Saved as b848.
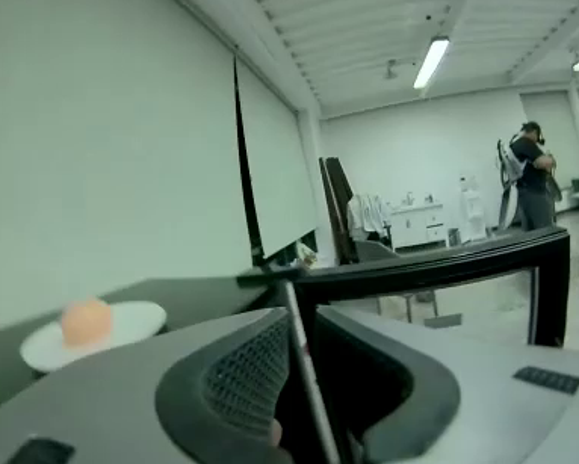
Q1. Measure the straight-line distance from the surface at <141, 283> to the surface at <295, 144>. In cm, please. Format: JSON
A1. {"answer_cm": 285}

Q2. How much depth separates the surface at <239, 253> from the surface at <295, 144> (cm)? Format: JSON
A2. {"answer_cm": 135}

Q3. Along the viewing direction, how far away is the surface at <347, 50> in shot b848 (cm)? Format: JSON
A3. {"answer_cm": 220}

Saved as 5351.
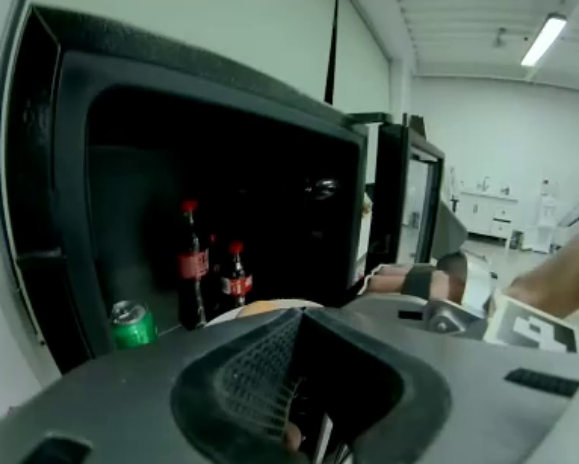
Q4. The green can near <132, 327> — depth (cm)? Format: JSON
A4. {"answer_cm": 25}

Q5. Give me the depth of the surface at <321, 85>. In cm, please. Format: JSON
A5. {"answer_cm": 143}

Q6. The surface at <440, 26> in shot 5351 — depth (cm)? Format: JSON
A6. {"answer_cm": 183}

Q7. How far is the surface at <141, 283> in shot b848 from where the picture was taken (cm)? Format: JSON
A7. {"answer_cm": 47}

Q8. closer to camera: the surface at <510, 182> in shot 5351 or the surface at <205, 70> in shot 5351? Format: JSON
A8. {"answer": "surface at <205, 70> in shot 5351"}

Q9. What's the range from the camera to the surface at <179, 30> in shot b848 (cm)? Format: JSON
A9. {"answer_cm": 99}

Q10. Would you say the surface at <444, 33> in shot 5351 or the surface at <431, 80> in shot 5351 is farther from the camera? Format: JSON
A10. {"answer": "surface at <431, 80> in shot 5351"}

